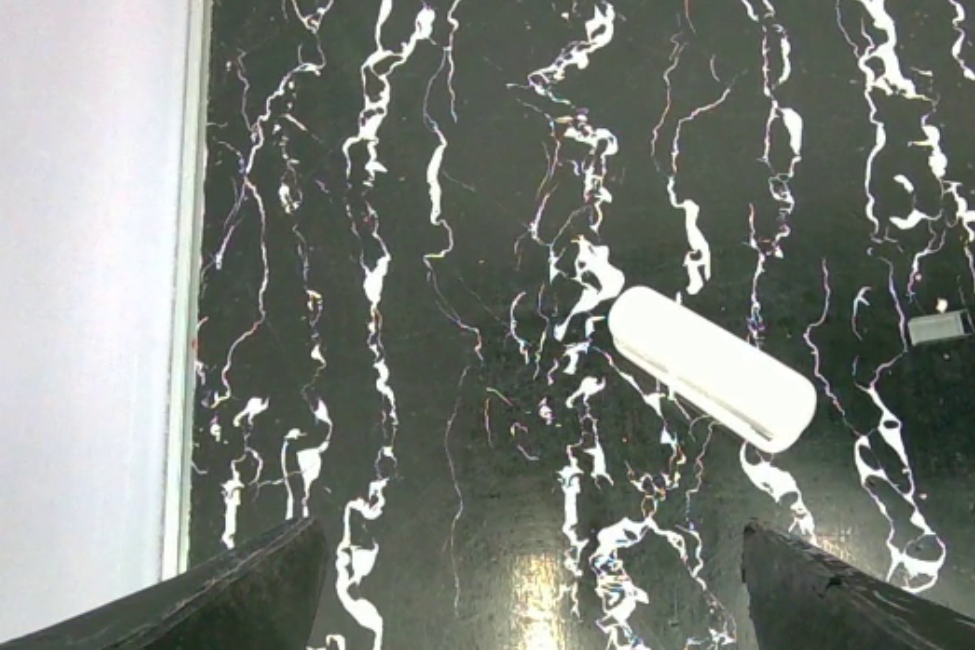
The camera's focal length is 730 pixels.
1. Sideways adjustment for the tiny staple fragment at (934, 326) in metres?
Should be 0.199 metres to the right.
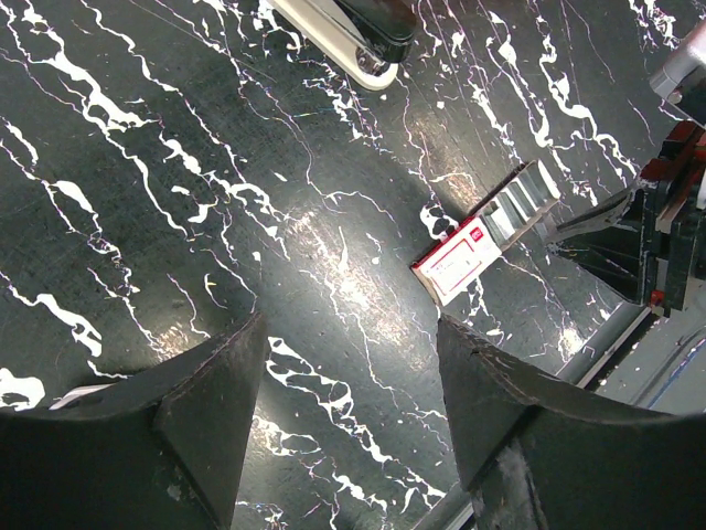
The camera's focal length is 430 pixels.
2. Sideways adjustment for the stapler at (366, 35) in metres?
Should be 0.008 metres to the right.
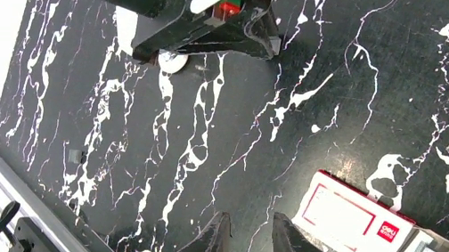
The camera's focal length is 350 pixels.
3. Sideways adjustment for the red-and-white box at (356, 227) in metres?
Should be 0.064 metres to the right.
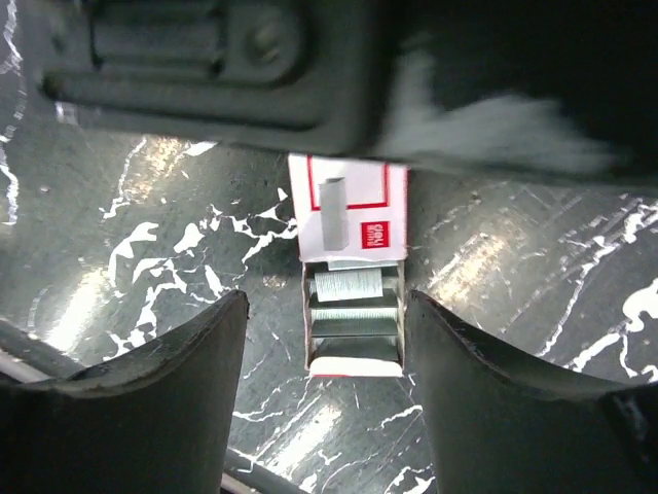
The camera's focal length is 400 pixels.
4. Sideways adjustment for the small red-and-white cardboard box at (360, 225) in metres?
Should be 0.011 metres to the right.
